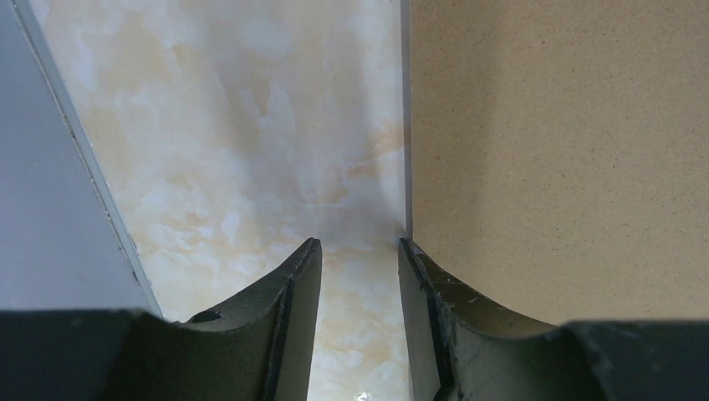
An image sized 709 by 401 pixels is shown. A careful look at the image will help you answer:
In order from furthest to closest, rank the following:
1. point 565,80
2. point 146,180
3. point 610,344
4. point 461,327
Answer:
point 146,180, point 565,80, point 461,327, point 610,344

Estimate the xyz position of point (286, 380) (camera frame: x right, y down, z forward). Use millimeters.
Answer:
(-16, 40, 80)

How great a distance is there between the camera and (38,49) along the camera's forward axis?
0.461 feet

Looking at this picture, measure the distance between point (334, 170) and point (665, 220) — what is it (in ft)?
0.401

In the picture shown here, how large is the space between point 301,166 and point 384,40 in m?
0.056

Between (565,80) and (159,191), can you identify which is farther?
(159,191)

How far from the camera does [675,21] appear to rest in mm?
104

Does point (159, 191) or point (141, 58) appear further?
point (159, 191)

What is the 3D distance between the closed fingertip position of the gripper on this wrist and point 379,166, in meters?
0.035

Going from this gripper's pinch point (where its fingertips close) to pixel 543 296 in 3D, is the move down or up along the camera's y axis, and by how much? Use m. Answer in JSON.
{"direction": "down", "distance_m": 0.021}

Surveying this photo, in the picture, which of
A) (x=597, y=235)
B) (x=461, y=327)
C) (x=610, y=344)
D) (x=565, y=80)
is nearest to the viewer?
(x=610, y=344)

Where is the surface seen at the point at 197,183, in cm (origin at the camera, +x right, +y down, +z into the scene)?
(-7.0, -0.7, 15.4)

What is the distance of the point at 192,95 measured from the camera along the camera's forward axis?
13.7cm

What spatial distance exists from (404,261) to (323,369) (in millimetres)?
97

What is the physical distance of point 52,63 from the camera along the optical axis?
0.142m

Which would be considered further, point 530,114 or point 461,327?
point 530,114

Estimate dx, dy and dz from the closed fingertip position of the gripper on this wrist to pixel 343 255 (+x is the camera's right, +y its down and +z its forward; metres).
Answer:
(-0.008, 0.005, 0.009)

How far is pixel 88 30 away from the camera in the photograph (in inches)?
5.25

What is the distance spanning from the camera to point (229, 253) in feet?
0.550

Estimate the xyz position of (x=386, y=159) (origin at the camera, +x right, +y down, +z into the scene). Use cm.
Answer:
(1.0, -1.5, 13.6)

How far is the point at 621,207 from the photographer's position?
13.0cm

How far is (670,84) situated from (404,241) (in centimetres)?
10.0

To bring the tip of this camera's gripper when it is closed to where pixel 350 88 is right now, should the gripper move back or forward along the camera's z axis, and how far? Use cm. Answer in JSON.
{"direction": "back", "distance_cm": 2.2}

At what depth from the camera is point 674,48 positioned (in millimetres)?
107

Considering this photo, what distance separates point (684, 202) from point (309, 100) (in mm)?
137

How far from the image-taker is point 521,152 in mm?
127

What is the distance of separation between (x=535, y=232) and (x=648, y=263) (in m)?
0.045
